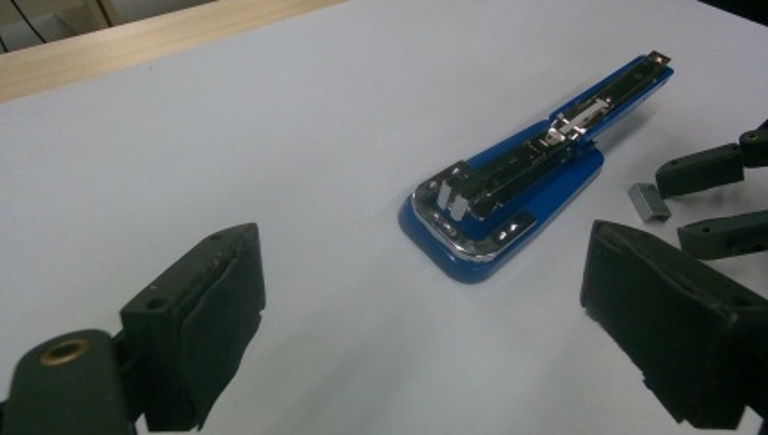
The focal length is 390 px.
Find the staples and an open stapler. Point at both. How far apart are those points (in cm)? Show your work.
Staples: pixel (649, 200), depth ≈ 22.5 cm
Open stapler: pixel (535, 173), depth ≈ 20.6 cm
Offset in the image plane ≈ 7.5 cm
Depth offset = 22.5 - 20.6 = 1.9 cm
Distance = √(offset in the image plane² + depth offset²) = √(7.5² + 1.9²) = 7.7 cm
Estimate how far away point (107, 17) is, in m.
1.126
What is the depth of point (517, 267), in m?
0.199
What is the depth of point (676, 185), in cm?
22.6
